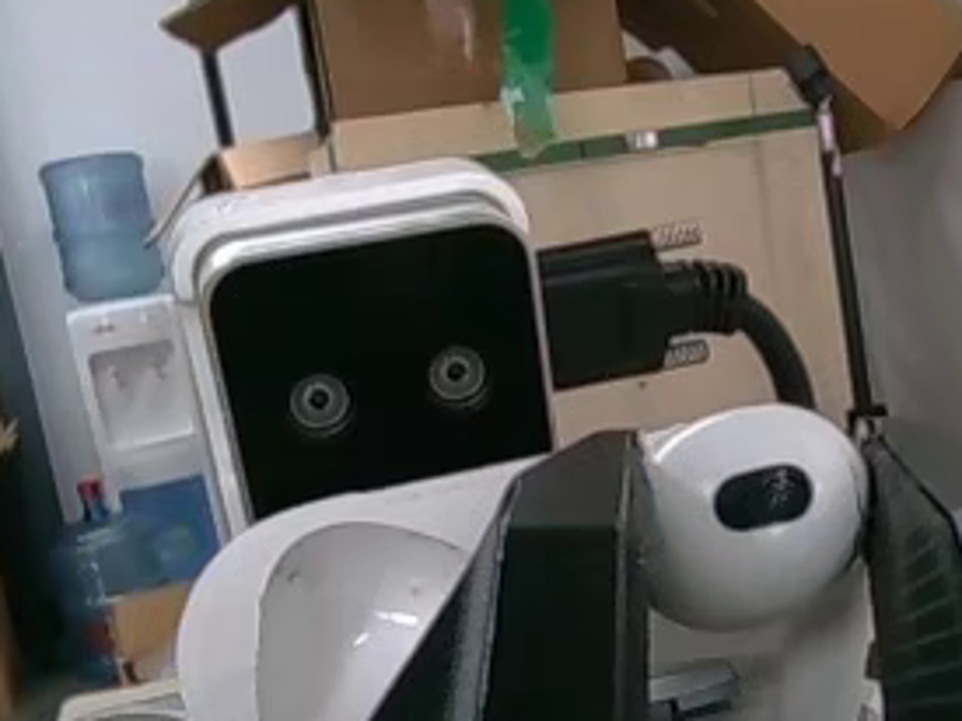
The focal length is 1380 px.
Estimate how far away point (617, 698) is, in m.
0.07
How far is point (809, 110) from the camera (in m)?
1.09
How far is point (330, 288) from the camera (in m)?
0.16
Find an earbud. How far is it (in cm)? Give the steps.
Location: (757, 488)
Endpoints: (757, 407), (757, 624)
Size in pixels = 624 - 407 = 217 px
Actual size ~ 1.5 cm
Depth = focal length * actual size / size in pixels = 1380 * 1.5 / 217 = 9.5 cm
